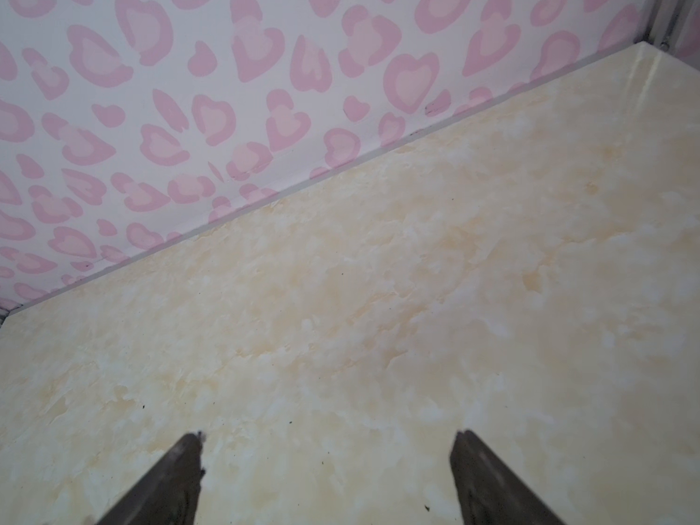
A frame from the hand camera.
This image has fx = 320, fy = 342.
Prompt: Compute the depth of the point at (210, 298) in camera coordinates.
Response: 0.414 meters

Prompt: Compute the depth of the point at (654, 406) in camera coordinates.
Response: 0.227 meters

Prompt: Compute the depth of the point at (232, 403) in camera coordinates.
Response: 0.321 meters

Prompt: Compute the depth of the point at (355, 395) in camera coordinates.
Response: 0.288 meters

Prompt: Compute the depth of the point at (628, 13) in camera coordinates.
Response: 0.424 meters

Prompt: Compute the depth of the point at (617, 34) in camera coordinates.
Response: 0.439 meters

